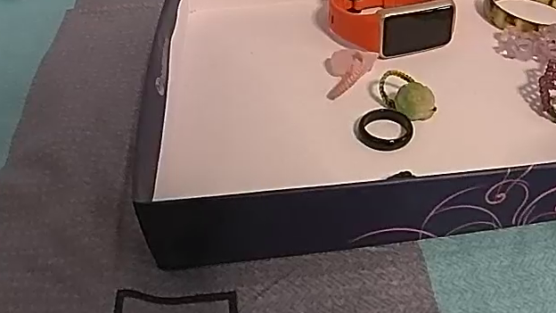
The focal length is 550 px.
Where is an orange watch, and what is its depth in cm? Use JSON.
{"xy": [388, 18], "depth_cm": 24.6}
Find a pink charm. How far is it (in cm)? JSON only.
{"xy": [343, 61], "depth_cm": 24.5}
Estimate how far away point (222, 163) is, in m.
0.208
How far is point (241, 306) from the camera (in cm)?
16.7
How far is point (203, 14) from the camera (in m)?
0.292
